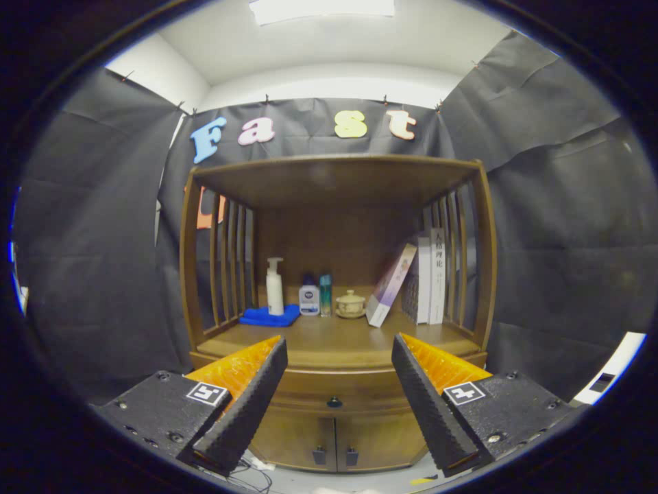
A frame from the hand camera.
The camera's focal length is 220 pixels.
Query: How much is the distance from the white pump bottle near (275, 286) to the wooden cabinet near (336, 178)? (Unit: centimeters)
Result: 37.0 cm.
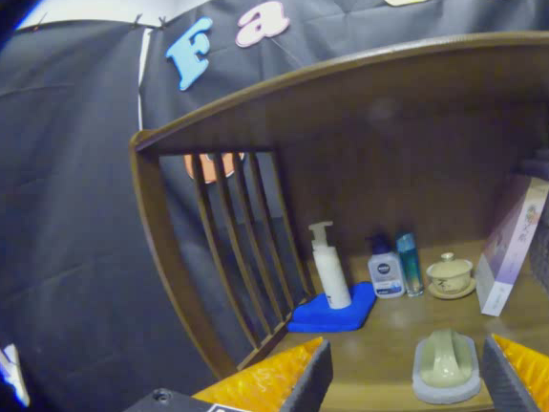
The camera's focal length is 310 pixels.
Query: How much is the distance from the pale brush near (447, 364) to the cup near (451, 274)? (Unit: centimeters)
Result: 23.8 cm.
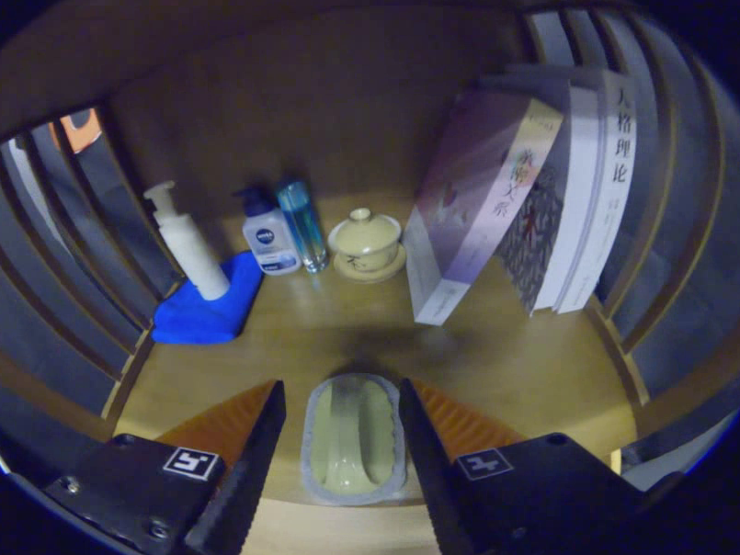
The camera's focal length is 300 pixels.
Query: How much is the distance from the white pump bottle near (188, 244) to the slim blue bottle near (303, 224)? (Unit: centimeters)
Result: 14.1 cm.
